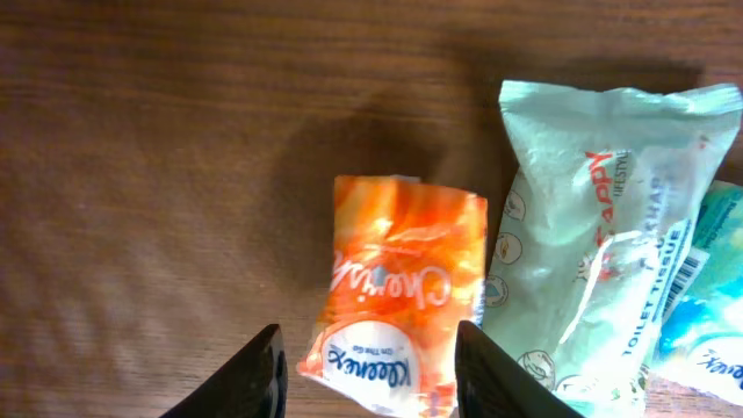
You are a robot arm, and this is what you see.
Align with the teal packet located at x=620, y=149: left or right?
Answer: Right
How do I get my jaws over to the orange packet located at x=409, y=266? Need all three directions.
Answer: Right: 0.011 m; up: 0.009 m; forward: 0.021 m
In the wrist image, what vertical offset does the teal packet located at x=620, y=149 have from the end effector's pointing axis?
Answer: Up: 0.040 m
find the forward offset of the teal packet located at x=620, y=149 from the fingertips along the tool axis
Answer: Approximately 0.036 m
